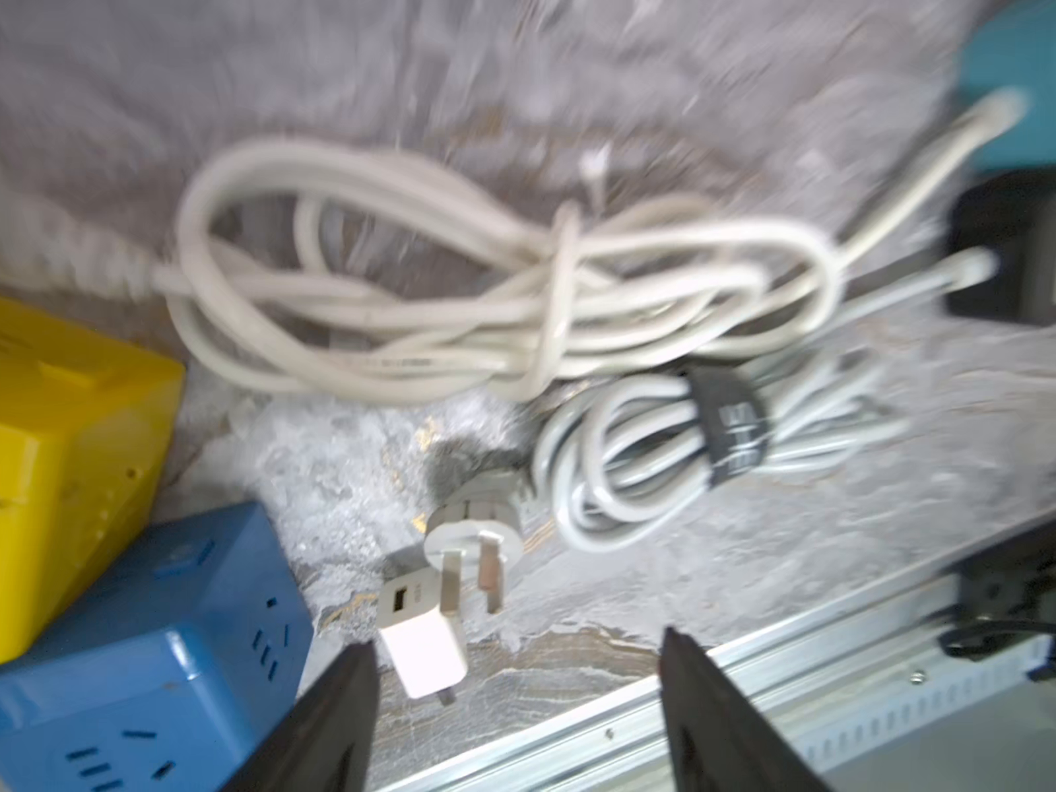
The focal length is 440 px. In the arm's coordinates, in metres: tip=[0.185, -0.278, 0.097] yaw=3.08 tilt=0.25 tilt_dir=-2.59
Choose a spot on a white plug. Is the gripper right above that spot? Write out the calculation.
White plug: pixel (421, 633)
Where the gripper would land: (483, 508)
Offset right in the image ≈ -0.023 m
Offset up in the image ≈ -0.048 m
Image right, in the arm's axes = (cos(yaw), sin(yaw)) = (cos(3.08), sin(3.08)) = (-0.998, 0.062)
Image up, in the arm's axes = (-sin(yaw), cos(yaw)) = (-0.062, -0.998)
Move = offset right × image right + offset up × image up = -0.023 × (-0.998, 0.062) + (-0.048) × (-0.062, -0.998) = (0.026, 0.046) m
Goal = tip + move = (0.185, -0.278) + (0.026, 0.046) = (0.211, -0.232) m
Length of the move = √(0.026² + 0.046²) = 0.053 m
Lined up (within 0.02 m)? 0.053 ≥ 0.02, so no
